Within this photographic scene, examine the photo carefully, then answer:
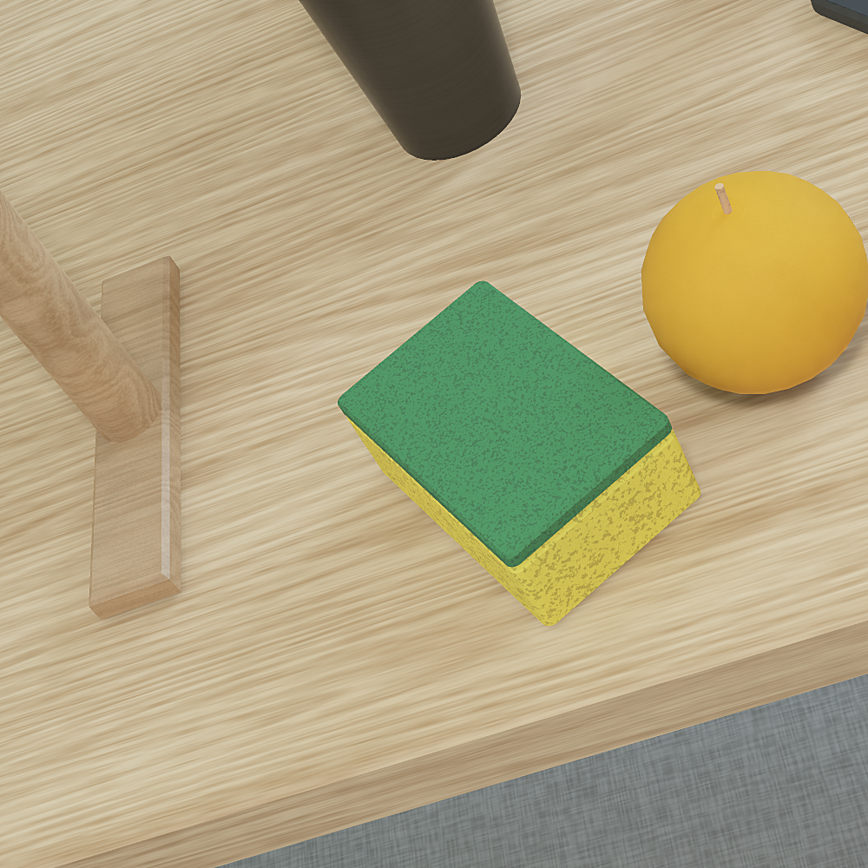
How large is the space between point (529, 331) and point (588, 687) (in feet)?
0.37

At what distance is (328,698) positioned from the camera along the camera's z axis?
520 millimetres

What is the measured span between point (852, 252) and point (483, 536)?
0.13 m

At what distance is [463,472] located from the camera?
503 mm

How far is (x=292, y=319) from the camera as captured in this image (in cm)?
63.4

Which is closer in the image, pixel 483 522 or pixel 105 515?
pixel 483 522

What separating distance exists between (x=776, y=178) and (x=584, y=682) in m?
0.16

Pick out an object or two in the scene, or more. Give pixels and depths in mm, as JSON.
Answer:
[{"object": "sponge", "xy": [522, 450], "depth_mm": 499}]

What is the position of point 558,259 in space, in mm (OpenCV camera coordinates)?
(43, -61, 600)

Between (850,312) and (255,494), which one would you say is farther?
(255,494)

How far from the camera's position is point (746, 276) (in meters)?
0.48

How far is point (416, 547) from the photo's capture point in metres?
0.54

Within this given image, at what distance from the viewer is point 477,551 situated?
0.51m

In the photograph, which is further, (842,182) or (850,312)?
(842,182)

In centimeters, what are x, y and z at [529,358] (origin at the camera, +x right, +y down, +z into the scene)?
(2.9, -2.3, 52.1)

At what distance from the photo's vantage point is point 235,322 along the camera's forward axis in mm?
646

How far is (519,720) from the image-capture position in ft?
1.61

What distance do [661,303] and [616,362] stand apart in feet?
0.20
